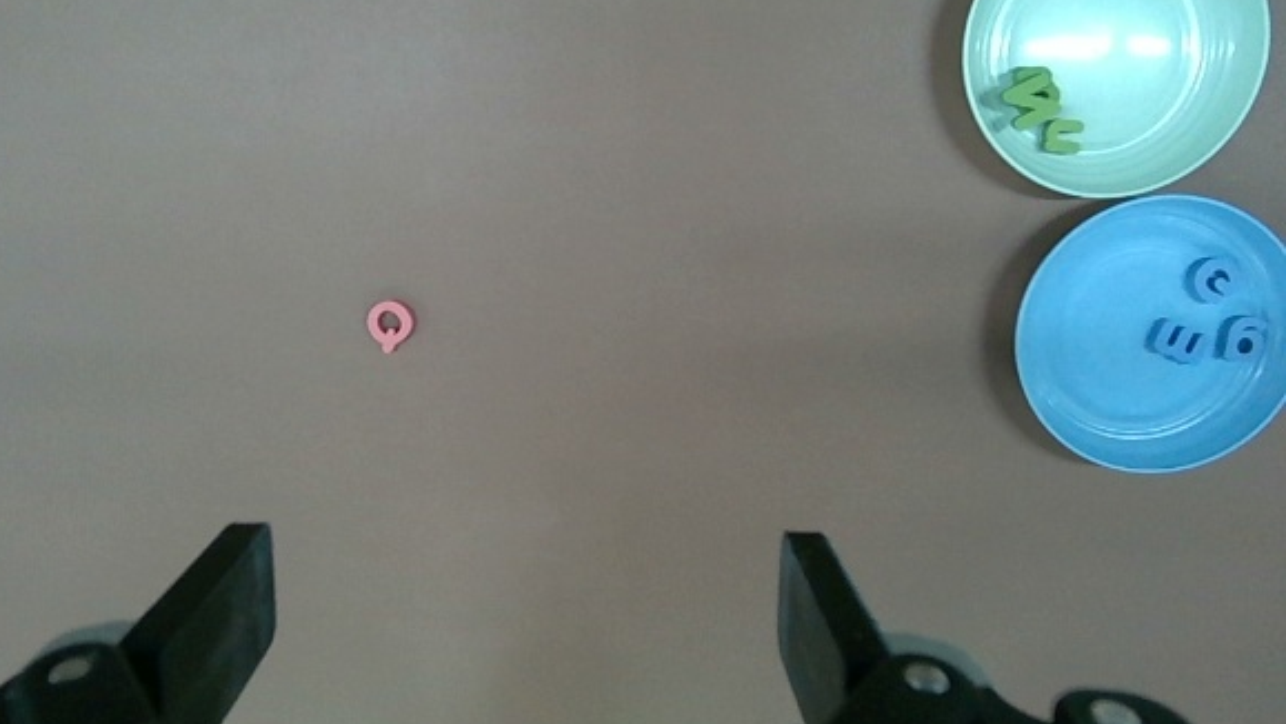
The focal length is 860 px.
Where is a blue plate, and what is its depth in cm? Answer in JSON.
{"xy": [1149, 336], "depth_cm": 60.7}
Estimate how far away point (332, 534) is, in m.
0.66
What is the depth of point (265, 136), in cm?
62.3
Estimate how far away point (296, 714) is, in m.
0.69
